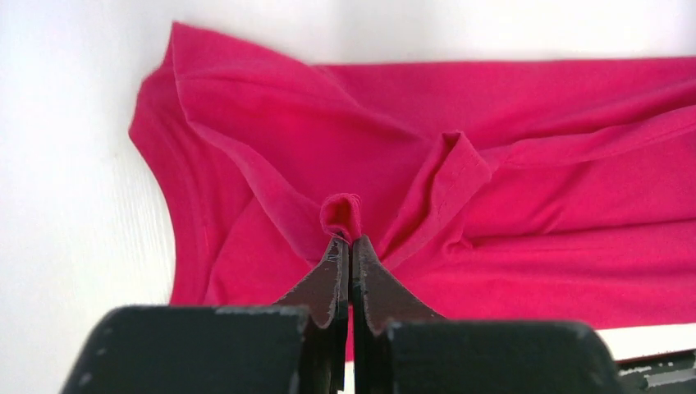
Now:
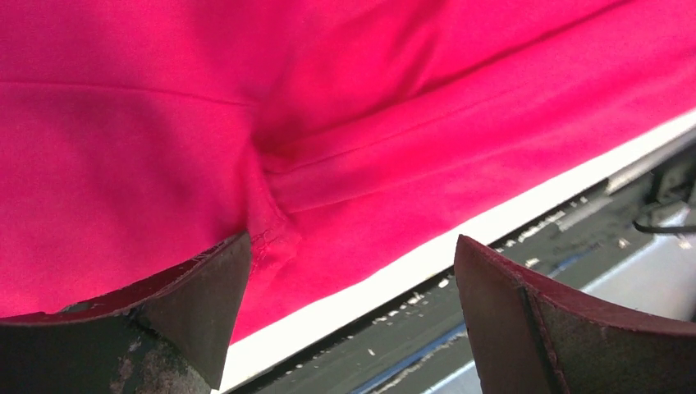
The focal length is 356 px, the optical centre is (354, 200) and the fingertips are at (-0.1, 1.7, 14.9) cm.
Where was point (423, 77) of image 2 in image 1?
[552, 226]
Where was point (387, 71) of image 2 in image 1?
[533, 219]
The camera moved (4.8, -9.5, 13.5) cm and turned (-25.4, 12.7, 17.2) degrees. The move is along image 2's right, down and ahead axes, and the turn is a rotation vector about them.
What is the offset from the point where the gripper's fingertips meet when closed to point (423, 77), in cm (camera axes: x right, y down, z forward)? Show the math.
Match in image 1: (552, 226)
Lens distortion: small
Corrected for the turn = (552, 226) rotated by (25.4, -12.7, -17.2) degrees = (448, 18)
Disparity in y = 18 - 77 = -59 px
Pixels from centre = 18 - 200 = -182 px
Depth = (focal length * move down - pixels from centre * move ahead) / disparity = (356 * (-9.5) - (-182) * 13.5) / (-59) = (-3382 - (-2457)) / (-59) = -925 / (-59) = 15.7 cm
Right of the camera = (x - centre x) * depth / focal length = (423 - 354) * 15.7 / 356 = 3.0 cm
Down from the camera = (y - centre y) * depth / focal length = (77 - 200) * 15.7 / 356 = -5.4 cm
Offset = (right, down, depth) - fingertips = (3.0, -5.4, 15.7) - (-0.1, 1.7, 14.9) = (3.1, -7.1, 0.8) cm
Between the fingers? no
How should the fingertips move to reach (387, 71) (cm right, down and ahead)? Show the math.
Match in image 1: (533, 219)
Lens distortion: small
Corrected for the turn = (533, 219) rotated by (25.4, -12.7, -17.2) degrees = (429, 15)
Disparity in y = 15 - 71 = -56 px
Pixels from centre = 15 - 200 = -185 px
Depth = (focal length * move down - pixels from centre * move ahead) / disparity = (356 * (-9.5) - (-185) * 13.5) / (-56) = (-3382 - (-2497.5)) / (-56) = -884.5 / (-56) = 15.8 cm
Right of the camera = (x - centre x) * depth / focal length = (387 - 354) * 15.8 / 356 = 1.5 cm
Down from the camera = (y - centre y) * depth / focal length = (71 - 200) * 15.8 / 356 = -5.7 cm
Offset = (right, down, depth) - fingertips = (1.5, -5.7, 15.8) - (-0.1, 1.7, 14.9) = (1.6, -7.4, 0.9) cm
Between the fingers? no
